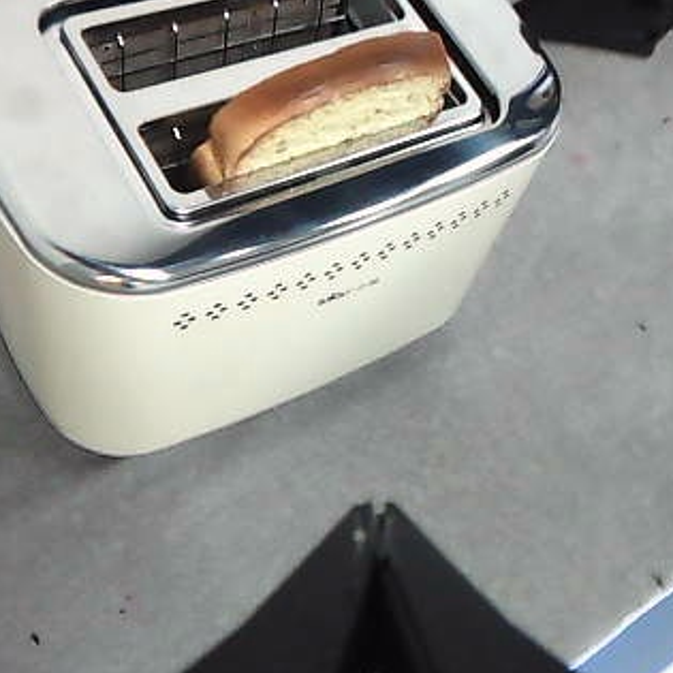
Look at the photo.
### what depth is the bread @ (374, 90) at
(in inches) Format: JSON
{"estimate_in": 14.2}

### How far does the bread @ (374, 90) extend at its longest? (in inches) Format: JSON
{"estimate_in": 4.0}

